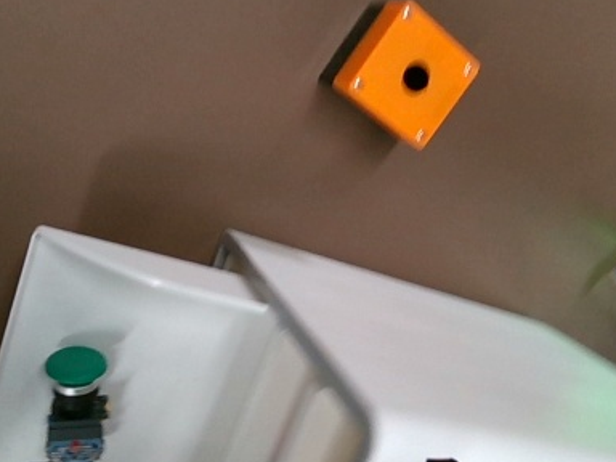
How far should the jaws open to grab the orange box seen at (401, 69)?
Roughly 0.099 m.
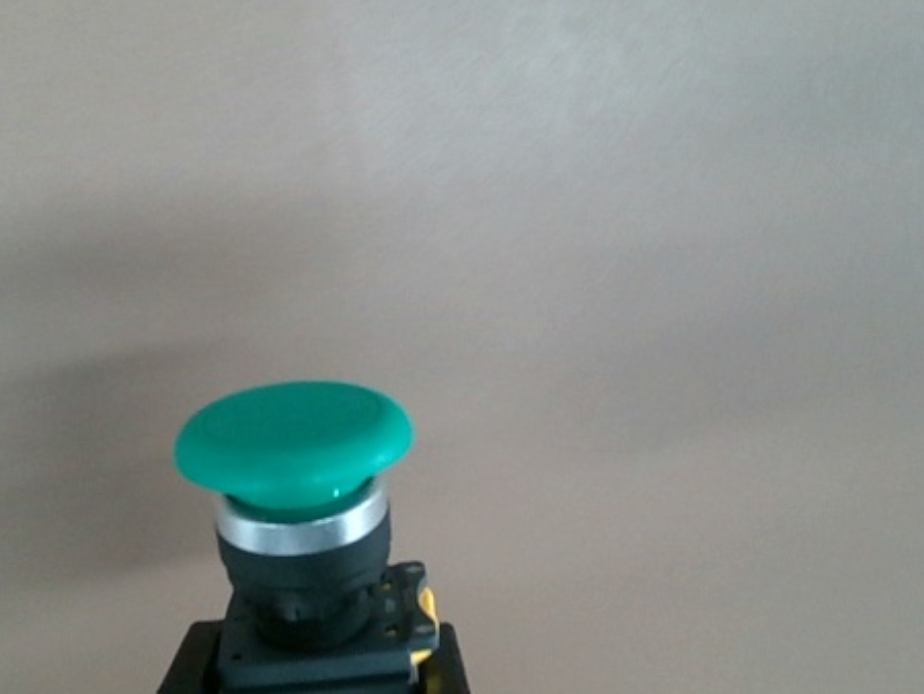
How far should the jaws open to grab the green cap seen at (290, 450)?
Roughly 0.038 m.
